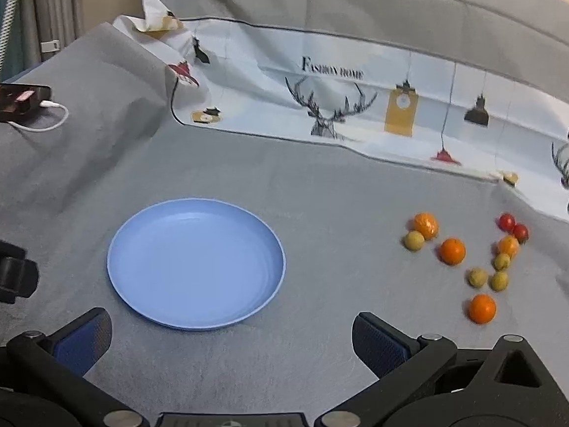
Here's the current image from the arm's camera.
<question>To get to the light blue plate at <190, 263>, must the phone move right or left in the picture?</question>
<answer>Right.</answer>
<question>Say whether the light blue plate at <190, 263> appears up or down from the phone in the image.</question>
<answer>Down.</answer>
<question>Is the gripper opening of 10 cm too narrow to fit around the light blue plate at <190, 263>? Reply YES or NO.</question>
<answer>YES.</answer>
